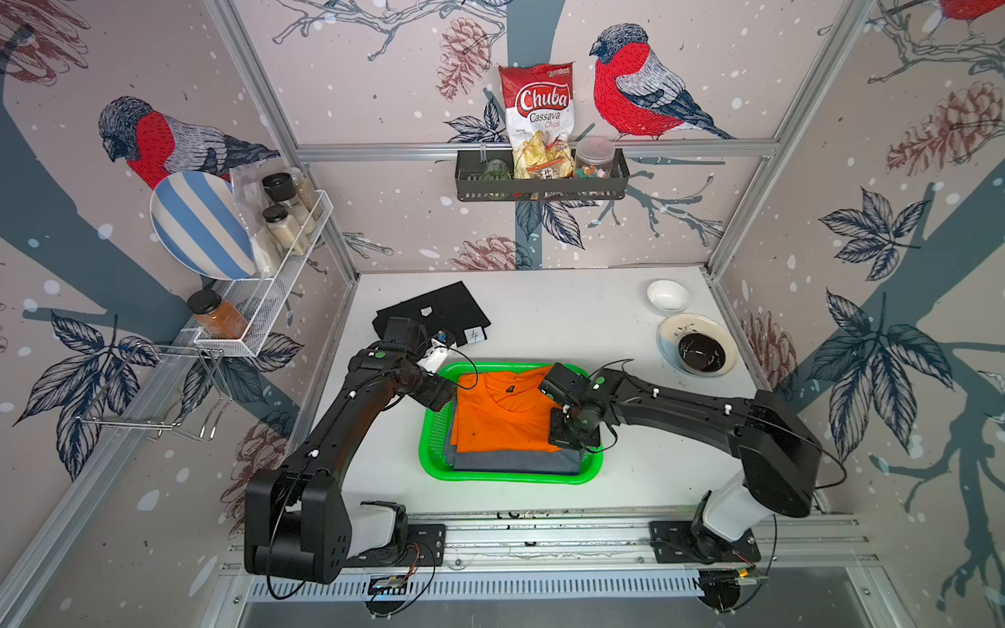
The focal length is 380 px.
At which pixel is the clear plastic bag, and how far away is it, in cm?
(250, 199), 71.7 cm
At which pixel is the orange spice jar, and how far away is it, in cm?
(216, 318), 61.9 cm
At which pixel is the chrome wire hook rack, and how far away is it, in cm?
(196, 403), 69.0 cm
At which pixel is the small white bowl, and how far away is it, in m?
(665, 295), 1.127 m
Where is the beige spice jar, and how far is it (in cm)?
(290, 236), 78.4 cm
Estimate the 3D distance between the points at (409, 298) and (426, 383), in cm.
47.6
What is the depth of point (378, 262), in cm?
124.7
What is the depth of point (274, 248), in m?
0.75
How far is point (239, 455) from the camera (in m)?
0.78
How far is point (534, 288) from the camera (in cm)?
119.1
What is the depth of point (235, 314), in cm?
65.3
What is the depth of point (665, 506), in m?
0.81
